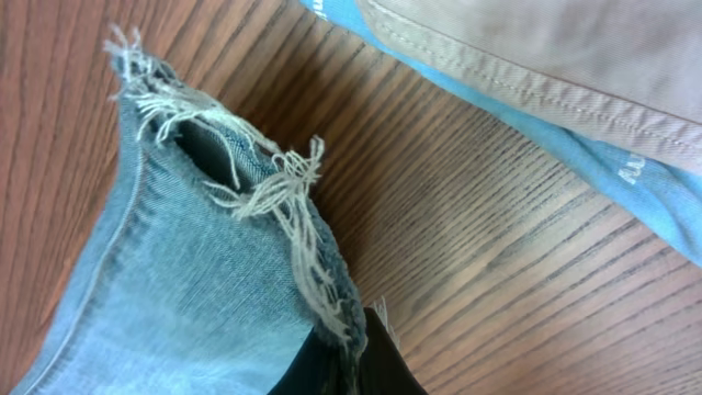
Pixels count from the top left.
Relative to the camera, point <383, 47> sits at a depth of 12.6cm.
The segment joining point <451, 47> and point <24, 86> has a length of 19.4cm.
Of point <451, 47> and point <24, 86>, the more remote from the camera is point <24, 86>.
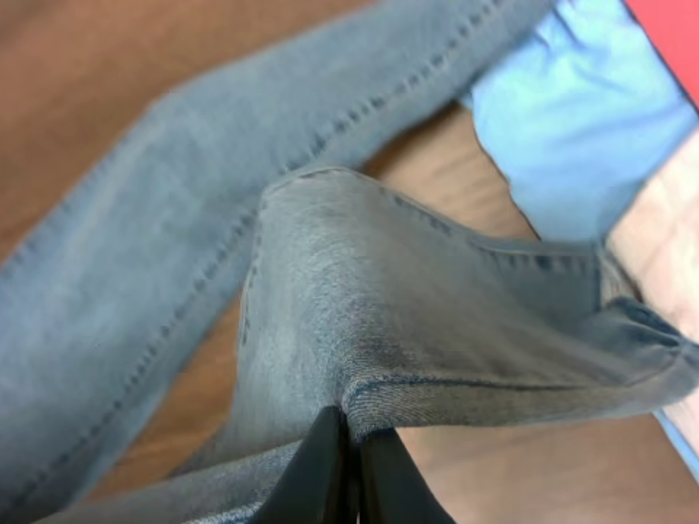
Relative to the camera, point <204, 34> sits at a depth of 35.9cm.
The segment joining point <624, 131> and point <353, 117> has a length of 17.1cm.
